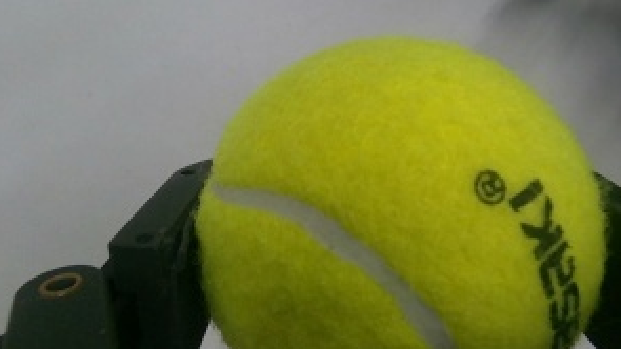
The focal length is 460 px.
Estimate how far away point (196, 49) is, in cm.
21.4
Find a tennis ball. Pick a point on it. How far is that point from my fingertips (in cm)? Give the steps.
Where the fingertips would meet: pixel (373, 191), depth ≈ 11.2 cm
Tennis ball: pixel (403, 221), depth ≈ 4.5 cm
Forward = object depth - fingertip depth = 4.5 - 11.2 = -6.7 cm
Right of the fingertips ≈ -0.3 cm
Down from the fingertips ≈ 0.2 cm
Distance = √(forward² + right² + down²) = √((-6.7)² + (-0.3)² + 0.2²) = 6.7 cm
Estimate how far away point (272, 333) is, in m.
0.051
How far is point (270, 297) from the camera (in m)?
0.050
